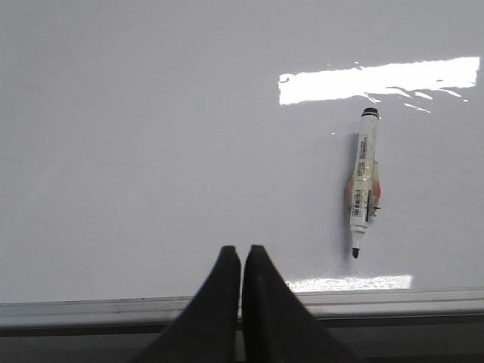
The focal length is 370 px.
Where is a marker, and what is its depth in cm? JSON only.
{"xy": [364, 189], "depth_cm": 32.4}
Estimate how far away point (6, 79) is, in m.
0.395
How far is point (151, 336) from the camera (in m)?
0.312
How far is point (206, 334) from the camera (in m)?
0.069
